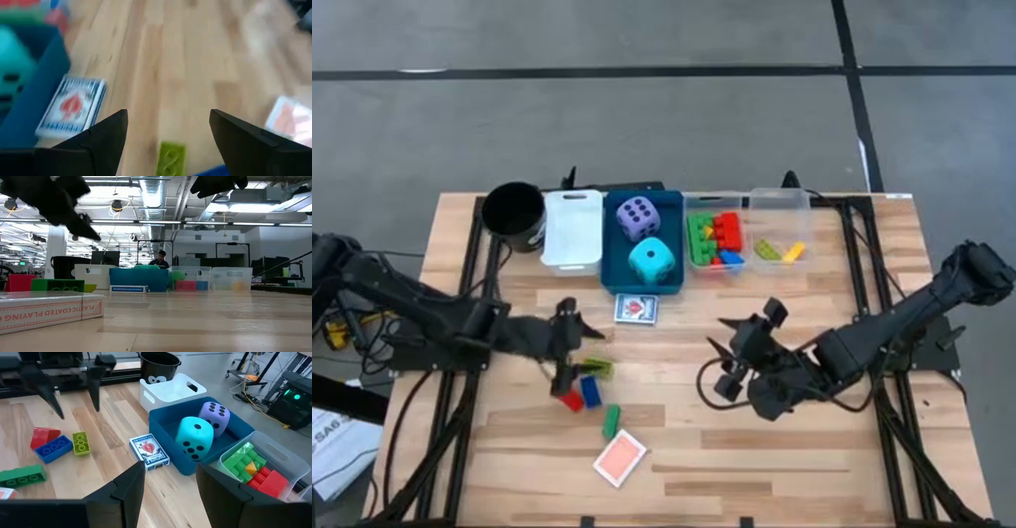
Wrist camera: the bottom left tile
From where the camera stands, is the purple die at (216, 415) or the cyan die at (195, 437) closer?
cyan die

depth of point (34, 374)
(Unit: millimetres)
234

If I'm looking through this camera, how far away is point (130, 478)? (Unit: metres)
0.078

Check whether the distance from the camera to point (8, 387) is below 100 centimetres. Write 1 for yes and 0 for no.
1

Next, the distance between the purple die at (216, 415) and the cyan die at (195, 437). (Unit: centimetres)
12.0

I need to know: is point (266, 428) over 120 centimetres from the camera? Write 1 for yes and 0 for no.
1

